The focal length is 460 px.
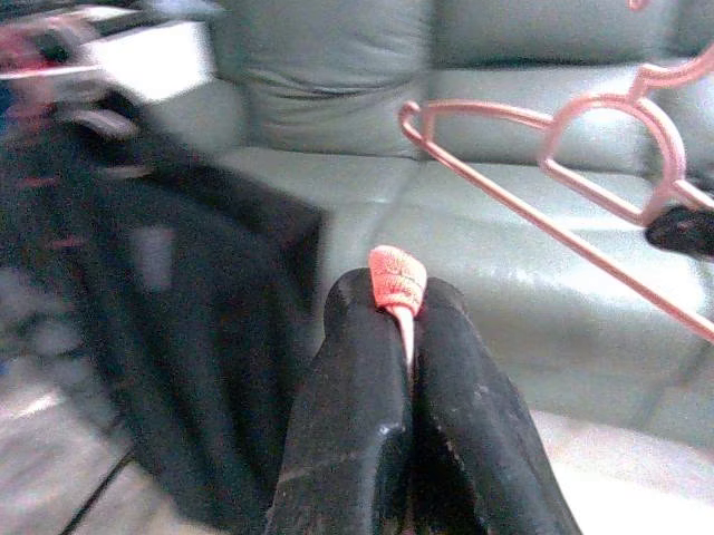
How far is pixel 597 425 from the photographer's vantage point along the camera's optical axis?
36.31 inches

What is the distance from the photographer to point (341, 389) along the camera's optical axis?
62 millimetres

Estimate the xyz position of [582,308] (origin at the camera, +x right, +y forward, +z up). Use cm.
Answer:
(34.6, 69.3, -6.7)

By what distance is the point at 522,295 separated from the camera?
2.355 ft

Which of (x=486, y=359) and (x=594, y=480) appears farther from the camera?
(x=594, y=480)

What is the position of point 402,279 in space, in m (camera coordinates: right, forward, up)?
(0.008, 0.080, -0.003)

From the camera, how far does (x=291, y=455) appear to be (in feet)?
0.199

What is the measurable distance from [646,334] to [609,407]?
246 millimetres

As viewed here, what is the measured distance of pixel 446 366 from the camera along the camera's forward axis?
0.212 ft

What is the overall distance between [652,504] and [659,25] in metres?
0.958

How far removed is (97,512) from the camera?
857 mm

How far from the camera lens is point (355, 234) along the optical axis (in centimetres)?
84.5

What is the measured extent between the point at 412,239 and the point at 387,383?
2.533ft

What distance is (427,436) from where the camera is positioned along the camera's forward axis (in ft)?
0.200

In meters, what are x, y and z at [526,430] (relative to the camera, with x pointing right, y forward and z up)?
(0.022, 0.059, -0.022)

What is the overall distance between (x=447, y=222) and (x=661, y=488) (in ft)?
2.089

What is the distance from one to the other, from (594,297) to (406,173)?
0.488 m

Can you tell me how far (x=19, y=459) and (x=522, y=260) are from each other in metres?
1.098

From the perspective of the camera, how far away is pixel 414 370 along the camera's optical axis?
70 millimetres
